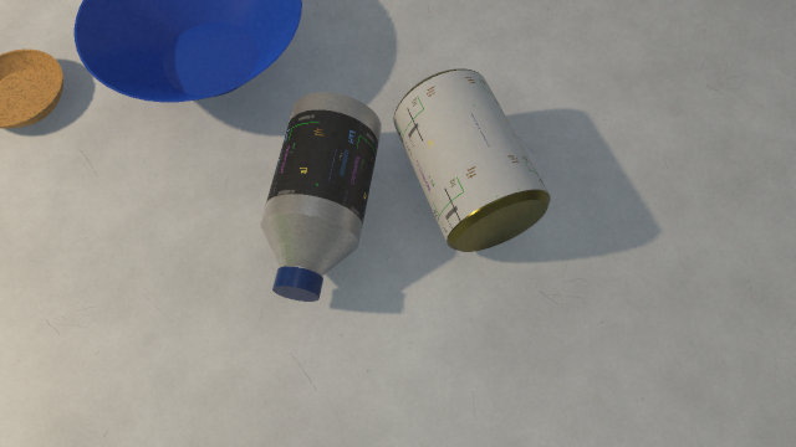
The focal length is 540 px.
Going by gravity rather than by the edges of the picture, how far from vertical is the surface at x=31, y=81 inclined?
90 degrees
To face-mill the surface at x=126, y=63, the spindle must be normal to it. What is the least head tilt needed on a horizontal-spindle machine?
41 degrees
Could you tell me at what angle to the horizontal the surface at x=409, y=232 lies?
0 degrees
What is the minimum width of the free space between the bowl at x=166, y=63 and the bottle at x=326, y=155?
33 millimetres
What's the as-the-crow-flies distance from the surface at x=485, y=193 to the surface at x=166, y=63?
306 millimetres
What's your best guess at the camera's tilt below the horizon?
65 degrees
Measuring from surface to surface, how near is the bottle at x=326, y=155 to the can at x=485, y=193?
10 millimetres
